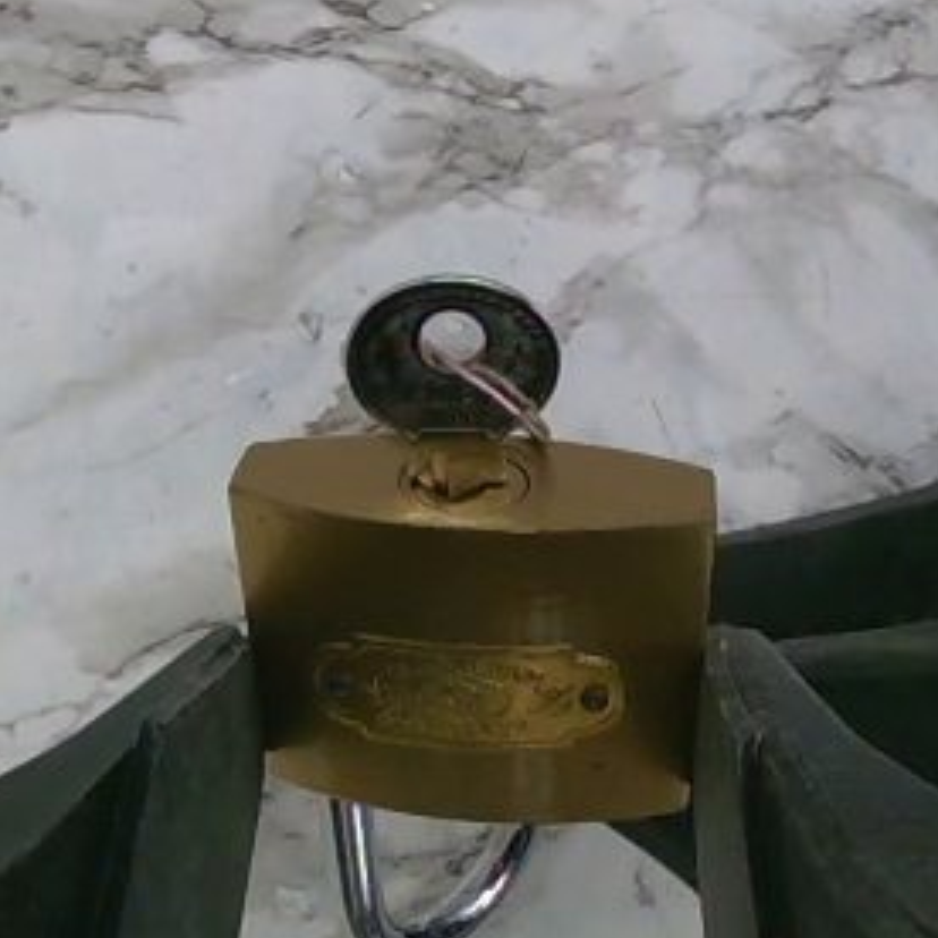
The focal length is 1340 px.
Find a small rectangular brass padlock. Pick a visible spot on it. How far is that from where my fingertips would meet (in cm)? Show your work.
Where the fingertips would meet: pixel (477, 660), depth ≈ 14.9 cm
Small rectangular brass padlock: pixel (480, 610), depth ≈ 13.0 cm
Ahead = object depth - fingertip depth = 13.0 - 14.9 = -1.9 cm
Right of the fingertips ≈ 0.1 cm
Down from the fingertips ≈ -0.7 cm
Total distance = √(ahead² + right² + down²) = √((-1.9)² + 0.1² + (-0.7)²) = 2.0 cm
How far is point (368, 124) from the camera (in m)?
0.367
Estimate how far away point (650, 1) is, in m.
0.421
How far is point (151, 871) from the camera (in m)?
0.095
